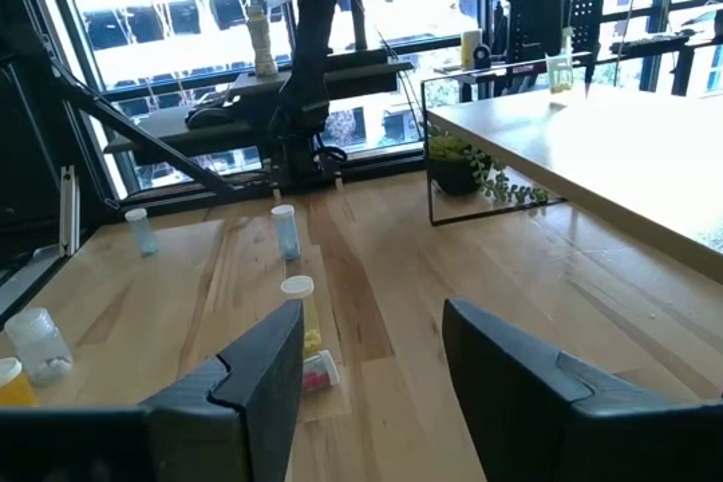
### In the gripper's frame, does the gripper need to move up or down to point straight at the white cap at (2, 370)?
down

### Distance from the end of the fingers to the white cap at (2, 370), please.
32.5 cm

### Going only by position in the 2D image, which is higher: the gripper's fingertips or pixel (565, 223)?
pixel (565, 223)

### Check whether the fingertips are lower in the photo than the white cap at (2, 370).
no

